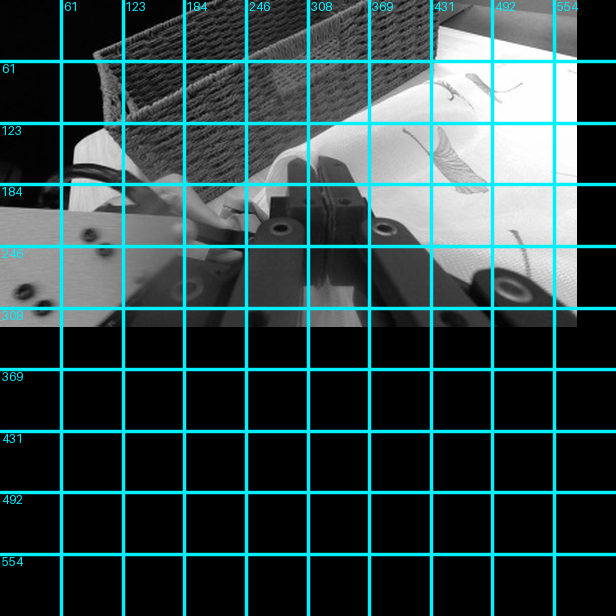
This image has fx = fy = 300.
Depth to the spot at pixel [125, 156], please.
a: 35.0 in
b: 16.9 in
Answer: b
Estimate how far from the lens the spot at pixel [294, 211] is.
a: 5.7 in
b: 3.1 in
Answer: b
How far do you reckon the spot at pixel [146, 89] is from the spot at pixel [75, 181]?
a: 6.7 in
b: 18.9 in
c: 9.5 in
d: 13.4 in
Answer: a
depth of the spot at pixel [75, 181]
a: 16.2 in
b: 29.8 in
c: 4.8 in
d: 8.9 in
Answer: a
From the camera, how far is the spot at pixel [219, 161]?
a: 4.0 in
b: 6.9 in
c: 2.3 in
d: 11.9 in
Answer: d
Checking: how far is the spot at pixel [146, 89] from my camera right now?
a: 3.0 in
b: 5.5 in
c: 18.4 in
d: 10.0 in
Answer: c
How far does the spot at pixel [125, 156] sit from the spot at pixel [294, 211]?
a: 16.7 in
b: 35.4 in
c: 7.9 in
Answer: a
